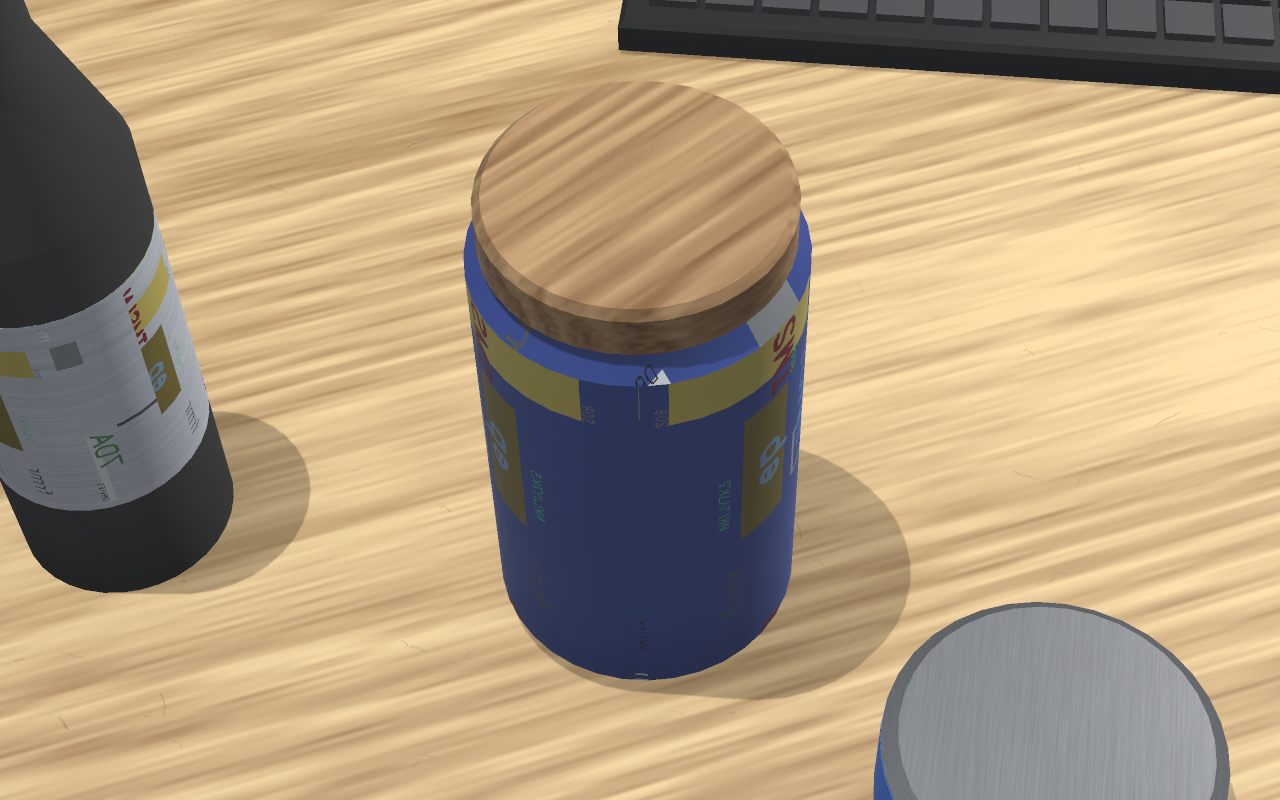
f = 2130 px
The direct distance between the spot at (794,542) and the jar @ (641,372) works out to 147 millimeters.
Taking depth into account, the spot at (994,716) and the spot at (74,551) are 250 millimeters apart.
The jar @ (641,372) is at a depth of 467 millimeters.
